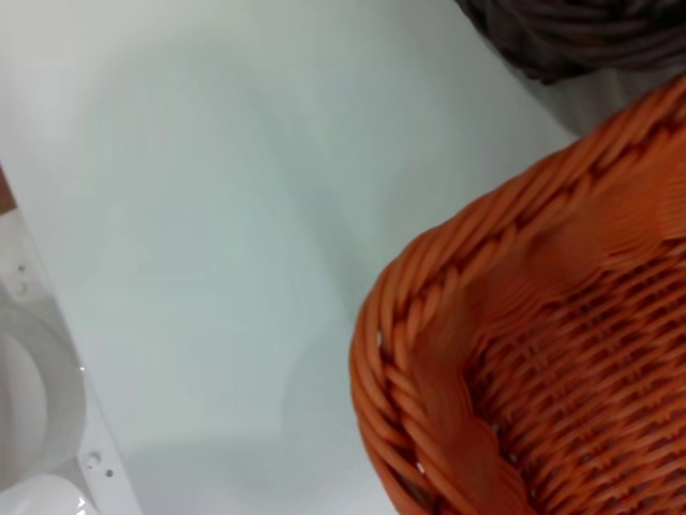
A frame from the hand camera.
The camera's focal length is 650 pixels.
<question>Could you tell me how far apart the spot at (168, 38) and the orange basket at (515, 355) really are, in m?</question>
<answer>My estimate is 0.175 m.</answer>
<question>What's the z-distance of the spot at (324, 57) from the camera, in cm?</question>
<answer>Depth: 24.9 cm.</answer>
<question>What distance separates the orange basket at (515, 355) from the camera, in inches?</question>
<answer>8.7 in.</answer>
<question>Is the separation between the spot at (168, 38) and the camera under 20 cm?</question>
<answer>no</answer>
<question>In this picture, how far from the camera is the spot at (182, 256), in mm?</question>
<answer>Depth: 245 mm.</answer>
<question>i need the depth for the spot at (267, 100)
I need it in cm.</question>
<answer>Roughly 24.8 cm from the viewpoint.</answer>
